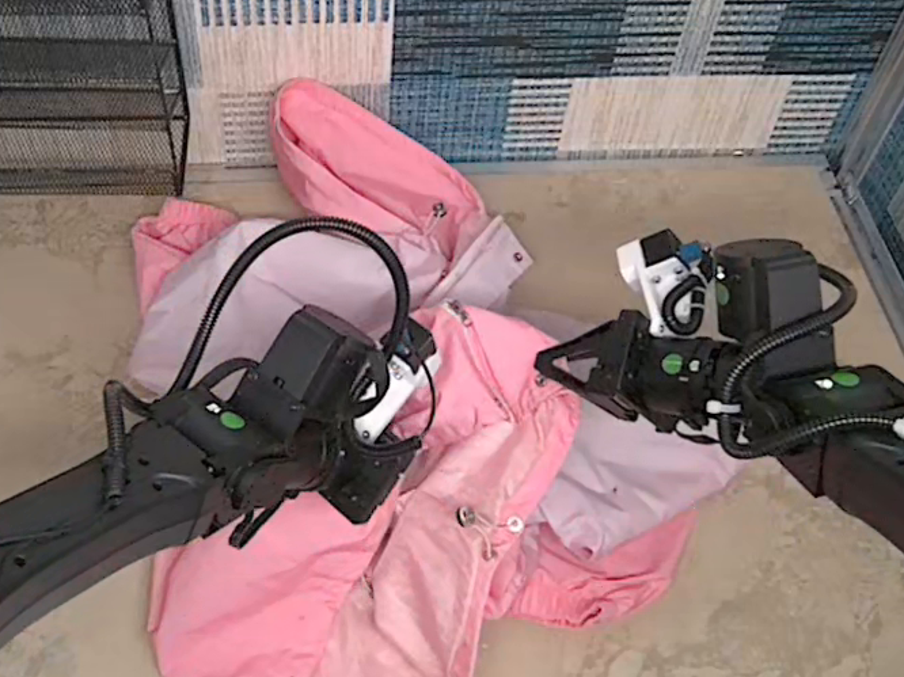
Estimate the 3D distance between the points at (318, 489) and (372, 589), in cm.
18.7
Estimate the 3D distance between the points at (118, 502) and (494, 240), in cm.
63.0
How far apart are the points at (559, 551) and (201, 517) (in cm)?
42.4
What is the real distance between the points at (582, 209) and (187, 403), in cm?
69.3
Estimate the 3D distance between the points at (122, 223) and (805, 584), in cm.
77.8
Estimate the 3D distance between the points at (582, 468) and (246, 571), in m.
0.320
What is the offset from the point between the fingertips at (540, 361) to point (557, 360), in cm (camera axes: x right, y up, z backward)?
1.1, 0.2, 1.1
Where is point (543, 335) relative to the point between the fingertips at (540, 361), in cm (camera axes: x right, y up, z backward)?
0.3, 2.1, -0.4
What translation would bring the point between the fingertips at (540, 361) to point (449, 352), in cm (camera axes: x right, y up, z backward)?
-7.4, 0.8, 0.1
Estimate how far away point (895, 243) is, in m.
1.187
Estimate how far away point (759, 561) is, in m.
0.918
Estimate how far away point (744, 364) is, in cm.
65.6
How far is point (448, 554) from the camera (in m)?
0.822
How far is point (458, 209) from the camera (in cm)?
116.9
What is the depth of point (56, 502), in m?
0.530
